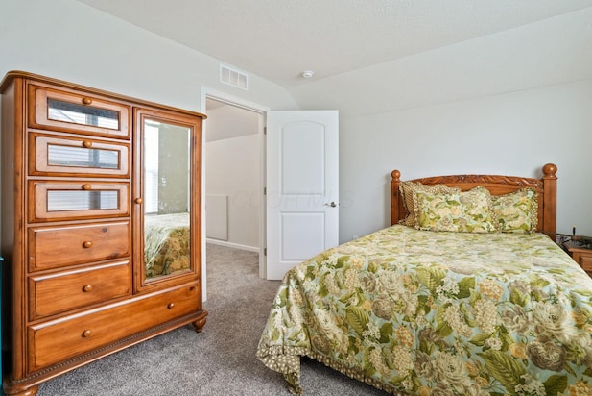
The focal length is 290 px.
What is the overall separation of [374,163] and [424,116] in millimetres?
764

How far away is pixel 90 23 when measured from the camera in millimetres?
2021

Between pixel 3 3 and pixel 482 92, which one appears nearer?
pixel 3 3

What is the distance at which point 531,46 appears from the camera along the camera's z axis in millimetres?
2425

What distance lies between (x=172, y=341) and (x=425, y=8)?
2895mm

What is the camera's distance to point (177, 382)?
1616 millimetres

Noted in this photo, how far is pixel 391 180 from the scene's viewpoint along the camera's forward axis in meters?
3.51

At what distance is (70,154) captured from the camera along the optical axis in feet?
5.10

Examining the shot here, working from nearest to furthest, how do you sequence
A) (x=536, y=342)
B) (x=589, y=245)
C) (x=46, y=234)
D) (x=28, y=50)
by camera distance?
(x=536, y=342) < (x=46, y=234) < (x=28, y=50) < (x=589, y=245)

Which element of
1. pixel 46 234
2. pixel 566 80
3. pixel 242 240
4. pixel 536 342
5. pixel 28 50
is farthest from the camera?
pixel 242 240

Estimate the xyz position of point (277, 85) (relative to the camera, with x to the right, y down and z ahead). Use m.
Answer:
(-0.22, -1.36, 3.55)

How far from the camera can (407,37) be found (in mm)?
2437

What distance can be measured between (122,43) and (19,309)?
1865 millimetres

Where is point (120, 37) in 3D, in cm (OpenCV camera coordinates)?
(-131, -120, 217)

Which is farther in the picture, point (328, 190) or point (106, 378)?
point (328, 190)

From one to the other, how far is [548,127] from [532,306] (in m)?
2.38

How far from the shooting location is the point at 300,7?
203 centimetres

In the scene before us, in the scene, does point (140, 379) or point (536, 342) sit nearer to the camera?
point (536, 342)

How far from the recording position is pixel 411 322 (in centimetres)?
137

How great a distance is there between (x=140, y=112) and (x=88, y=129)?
1.04 feet

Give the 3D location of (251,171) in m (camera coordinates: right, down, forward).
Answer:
(-0.73, -0.44, 4.88)

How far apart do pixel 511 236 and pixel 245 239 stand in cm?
372

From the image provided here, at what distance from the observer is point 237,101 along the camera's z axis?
310 centimetres
